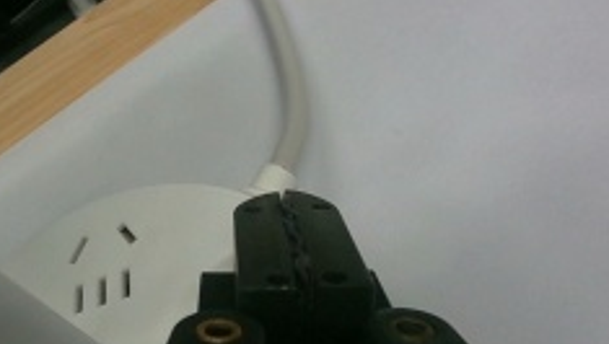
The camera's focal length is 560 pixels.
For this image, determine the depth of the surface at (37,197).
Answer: 19.9 cm
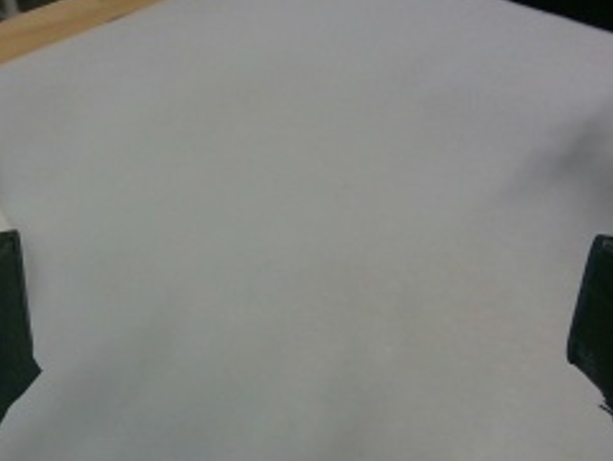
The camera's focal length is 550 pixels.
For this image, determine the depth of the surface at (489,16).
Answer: 50.4 cm
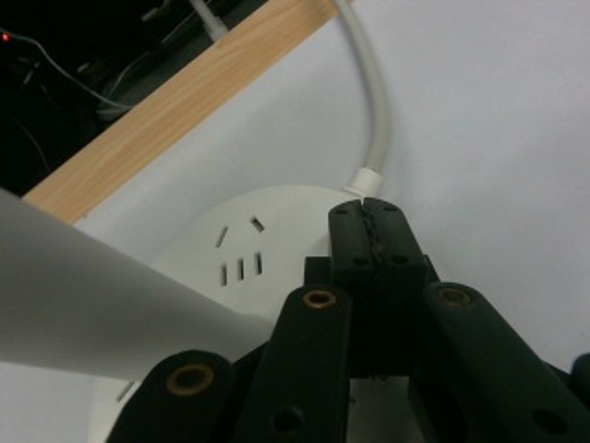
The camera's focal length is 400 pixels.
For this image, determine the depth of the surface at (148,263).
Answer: 19.6 cm
